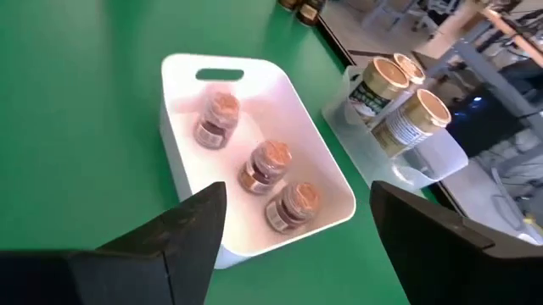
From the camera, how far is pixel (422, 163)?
approx. 45.3cm

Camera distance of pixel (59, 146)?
approx. 24.8cm

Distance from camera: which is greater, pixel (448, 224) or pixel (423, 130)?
pixel (423, 130)

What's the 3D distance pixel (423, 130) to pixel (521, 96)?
approx. 285.4cm

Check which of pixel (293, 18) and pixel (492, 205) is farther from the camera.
pixel (492, 205)

